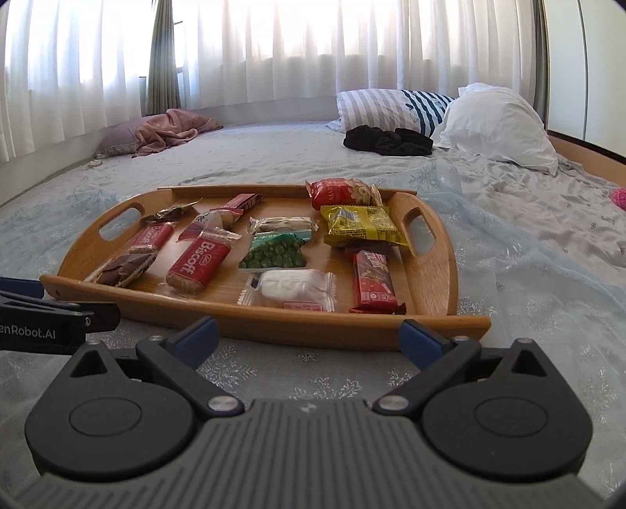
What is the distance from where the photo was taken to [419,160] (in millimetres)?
653

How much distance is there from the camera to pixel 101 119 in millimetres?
1047

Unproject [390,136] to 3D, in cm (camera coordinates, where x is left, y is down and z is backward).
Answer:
(-22.7, -31.5, -76.0)

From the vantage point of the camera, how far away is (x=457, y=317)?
0.155 metres

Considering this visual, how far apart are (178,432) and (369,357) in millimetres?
135

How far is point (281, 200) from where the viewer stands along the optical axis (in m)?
0.376

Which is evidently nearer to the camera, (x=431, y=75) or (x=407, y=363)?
(x=407, y=363)

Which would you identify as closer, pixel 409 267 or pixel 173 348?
pixel 173 348

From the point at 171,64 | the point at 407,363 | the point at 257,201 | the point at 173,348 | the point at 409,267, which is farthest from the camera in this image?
the point at 171,64

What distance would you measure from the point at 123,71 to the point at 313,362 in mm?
1659

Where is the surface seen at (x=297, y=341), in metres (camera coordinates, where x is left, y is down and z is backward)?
(0.007, 0.054, -0.167)

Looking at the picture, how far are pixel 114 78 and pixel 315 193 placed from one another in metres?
1.471

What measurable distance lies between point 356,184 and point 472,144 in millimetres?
754

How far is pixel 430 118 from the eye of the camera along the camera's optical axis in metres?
1.060

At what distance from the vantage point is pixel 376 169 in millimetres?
555

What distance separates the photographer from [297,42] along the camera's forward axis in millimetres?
1350

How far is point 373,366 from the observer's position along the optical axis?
0.510ft
